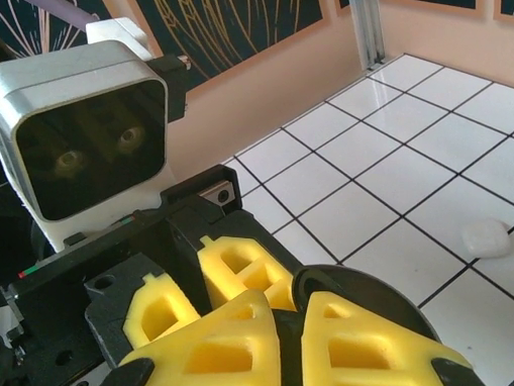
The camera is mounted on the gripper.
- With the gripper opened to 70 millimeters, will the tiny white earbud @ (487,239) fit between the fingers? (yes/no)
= Yes
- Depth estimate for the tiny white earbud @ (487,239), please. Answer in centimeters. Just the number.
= 42.7
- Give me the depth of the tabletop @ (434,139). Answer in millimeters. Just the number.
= 584
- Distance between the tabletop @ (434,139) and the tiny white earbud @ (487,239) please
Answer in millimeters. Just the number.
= 197
